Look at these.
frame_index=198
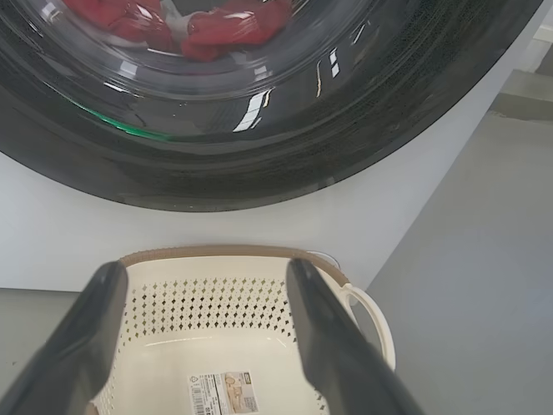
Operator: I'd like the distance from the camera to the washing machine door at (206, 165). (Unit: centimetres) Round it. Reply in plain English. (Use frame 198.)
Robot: It's about 33 cm away.
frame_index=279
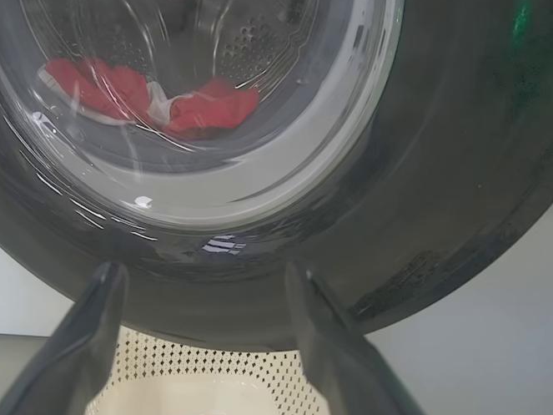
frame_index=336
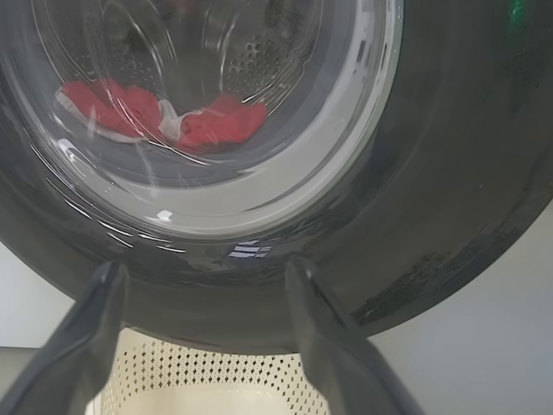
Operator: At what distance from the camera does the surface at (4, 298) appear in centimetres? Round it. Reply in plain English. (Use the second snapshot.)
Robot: 47 cm, roughly.
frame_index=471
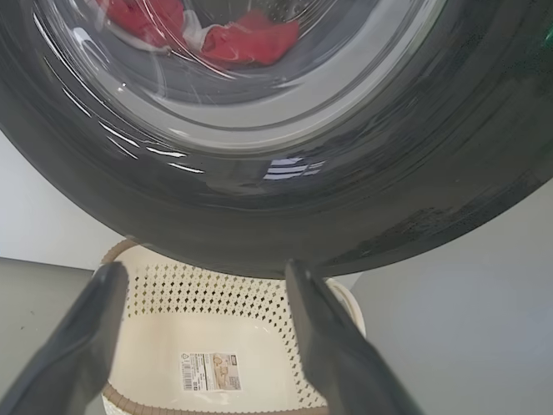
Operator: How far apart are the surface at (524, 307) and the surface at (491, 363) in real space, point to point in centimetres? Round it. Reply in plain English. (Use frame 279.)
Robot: Close to 20 cm.
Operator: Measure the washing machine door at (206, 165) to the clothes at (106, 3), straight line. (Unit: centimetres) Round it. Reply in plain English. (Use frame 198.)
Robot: I get 17 cm.
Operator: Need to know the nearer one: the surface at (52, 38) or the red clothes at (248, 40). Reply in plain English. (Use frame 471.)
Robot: That's the surface at (52, 38).
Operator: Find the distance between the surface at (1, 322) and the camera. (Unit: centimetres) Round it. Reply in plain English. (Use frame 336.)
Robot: It's about 49 cm away.
